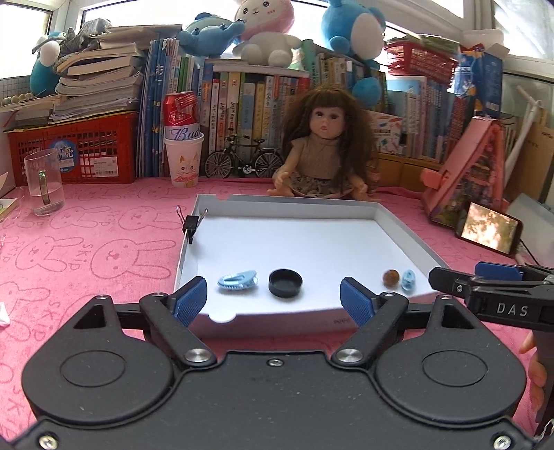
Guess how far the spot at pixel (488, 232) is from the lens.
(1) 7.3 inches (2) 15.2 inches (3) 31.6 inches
2
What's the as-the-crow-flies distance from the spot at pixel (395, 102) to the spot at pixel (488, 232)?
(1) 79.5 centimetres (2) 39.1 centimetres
2
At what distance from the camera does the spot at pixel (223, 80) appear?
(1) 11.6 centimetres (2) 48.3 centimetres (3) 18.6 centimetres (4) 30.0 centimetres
2
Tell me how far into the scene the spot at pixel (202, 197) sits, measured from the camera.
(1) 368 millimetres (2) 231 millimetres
1
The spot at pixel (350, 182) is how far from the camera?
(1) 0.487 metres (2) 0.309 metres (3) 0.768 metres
1
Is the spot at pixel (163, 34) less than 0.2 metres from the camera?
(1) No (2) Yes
1
